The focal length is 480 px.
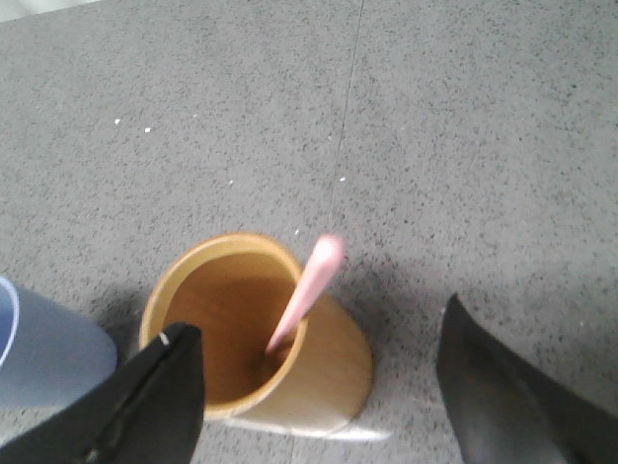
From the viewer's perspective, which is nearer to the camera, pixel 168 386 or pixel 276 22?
pixel 168 386

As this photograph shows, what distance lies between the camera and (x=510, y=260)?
317 millimetres

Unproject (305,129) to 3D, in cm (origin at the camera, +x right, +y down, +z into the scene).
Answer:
(-0.3, -8.9, 42.1)

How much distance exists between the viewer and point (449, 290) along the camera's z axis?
0.32 m

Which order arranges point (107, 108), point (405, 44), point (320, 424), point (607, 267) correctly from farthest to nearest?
point (107, 108), point (405, 44), point (607, 267), point (320, 424)

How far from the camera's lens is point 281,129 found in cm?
43.1

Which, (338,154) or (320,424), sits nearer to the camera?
(320,424)

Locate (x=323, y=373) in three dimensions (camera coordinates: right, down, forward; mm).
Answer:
(7, 64, 224)

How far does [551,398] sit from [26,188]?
557mm

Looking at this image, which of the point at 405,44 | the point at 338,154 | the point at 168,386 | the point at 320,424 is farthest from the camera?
the point at 405,44

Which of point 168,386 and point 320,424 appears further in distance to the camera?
point 320,424

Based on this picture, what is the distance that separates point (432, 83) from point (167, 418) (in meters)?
0.36

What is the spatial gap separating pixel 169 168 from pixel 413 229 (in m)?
0.24

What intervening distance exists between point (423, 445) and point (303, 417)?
91 millimetres

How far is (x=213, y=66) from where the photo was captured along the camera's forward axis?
0.50 meters

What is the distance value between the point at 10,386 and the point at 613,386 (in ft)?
1.13

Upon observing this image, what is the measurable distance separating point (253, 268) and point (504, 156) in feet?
0.68

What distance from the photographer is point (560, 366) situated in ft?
0.93

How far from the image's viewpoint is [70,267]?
446 mm

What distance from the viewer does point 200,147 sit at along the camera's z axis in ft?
1.49

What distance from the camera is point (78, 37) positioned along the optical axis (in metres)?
0.61

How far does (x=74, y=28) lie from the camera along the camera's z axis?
2.033 feet

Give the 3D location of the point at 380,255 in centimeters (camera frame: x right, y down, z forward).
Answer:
(5.1, 1.7, 34.9)
